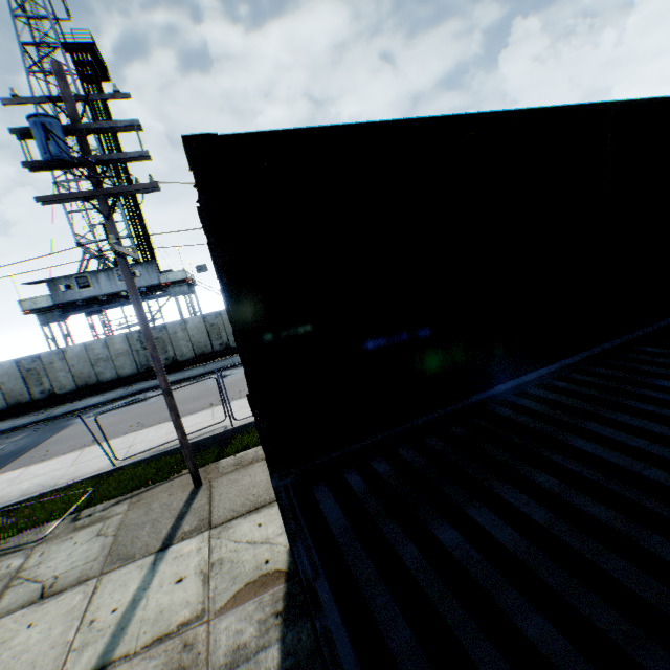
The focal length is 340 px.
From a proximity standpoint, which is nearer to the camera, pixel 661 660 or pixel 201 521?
pixel 661 660

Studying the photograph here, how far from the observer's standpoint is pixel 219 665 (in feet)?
14.6

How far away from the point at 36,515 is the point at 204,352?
15.6 meters

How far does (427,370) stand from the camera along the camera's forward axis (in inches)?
150

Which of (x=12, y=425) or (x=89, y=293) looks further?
(x=89, y=293)

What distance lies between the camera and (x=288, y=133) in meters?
2.97

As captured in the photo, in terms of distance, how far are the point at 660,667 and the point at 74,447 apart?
17814 mm

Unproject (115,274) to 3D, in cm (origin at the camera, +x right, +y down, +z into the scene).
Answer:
(-1619, -444, 2473)

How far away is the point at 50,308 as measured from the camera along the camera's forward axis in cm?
2366

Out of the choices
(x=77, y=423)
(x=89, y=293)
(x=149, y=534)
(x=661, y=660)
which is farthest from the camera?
(x=89, y=293)

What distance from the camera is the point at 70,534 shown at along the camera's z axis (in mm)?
7922

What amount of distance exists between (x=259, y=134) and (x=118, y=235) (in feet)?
20.5

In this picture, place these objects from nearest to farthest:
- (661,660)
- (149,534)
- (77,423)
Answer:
(661,660) < (149,534) < (77,423)

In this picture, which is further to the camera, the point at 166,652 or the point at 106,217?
the point at 106,217

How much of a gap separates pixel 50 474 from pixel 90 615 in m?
7.99

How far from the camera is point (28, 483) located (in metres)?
11.1

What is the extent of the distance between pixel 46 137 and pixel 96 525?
27.8 ft

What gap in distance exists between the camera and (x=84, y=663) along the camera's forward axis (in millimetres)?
4871

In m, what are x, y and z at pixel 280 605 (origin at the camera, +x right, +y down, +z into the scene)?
(-0.83, 4.11, 5.09)

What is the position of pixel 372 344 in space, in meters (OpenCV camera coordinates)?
(0.39, 0.10, 3.53)

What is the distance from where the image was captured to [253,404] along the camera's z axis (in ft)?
17.8

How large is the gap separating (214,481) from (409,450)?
24.2 feet

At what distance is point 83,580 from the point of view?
6.43 meters
